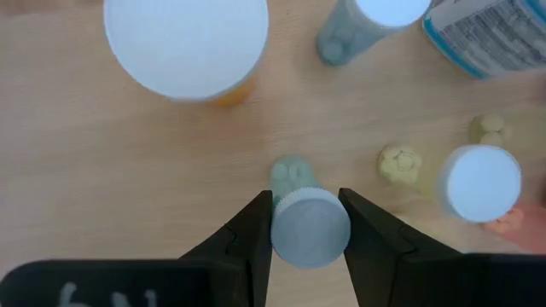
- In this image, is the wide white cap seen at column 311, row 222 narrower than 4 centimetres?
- yes
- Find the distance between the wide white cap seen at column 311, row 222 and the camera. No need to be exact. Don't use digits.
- eight centimetres
